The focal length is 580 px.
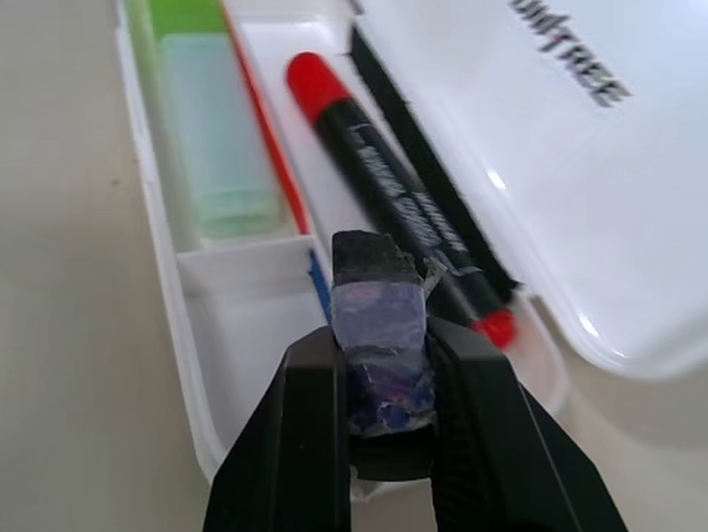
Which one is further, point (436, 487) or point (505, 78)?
point (505, 78)

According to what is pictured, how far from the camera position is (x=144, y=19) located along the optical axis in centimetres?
20.3

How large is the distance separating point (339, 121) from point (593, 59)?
76 millimetres

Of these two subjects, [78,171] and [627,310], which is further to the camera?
[78,171]

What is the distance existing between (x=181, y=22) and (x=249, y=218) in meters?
0.086

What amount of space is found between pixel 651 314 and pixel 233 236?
0.114 metres

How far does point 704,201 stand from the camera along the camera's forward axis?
0.144m

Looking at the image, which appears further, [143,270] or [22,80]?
[22,80]

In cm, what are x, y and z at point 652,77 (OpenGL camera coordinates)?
(7.8, 4.9, -15.6)

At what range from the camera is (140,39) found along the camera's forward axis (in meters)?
0.200

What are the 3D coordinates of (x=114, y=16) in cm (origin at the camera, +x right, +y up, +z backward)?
(-9.9, 10.2, -23.7)

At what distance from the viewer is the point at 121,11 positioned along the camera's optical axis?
20.7cm

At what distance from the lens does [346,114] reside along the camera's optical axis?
0.189 meters

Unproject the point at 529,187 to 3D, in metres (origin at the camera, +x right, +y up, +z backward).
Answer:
(0.052, 0.023, -0.175)

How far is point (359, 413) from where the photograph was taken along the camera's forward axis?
0.078 meters

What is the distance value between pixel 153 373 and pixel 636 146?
0.455ft

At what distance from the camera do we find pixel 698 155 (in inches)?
5.75

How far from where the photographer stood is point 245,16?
0.233 meters

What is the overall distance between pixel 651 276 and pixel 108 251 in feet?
0.484

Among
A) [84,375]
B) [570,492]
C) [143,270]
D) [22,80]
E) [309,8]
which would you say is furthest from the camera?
[309,8]

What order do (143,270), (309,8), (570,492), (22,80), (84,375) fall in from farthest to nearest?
(309,8), (22,80), (143,270), (84,375), (570,492)

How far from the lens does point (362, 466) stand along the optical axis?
0.256 ft

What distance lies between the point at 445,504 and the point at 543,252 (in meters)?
0.108
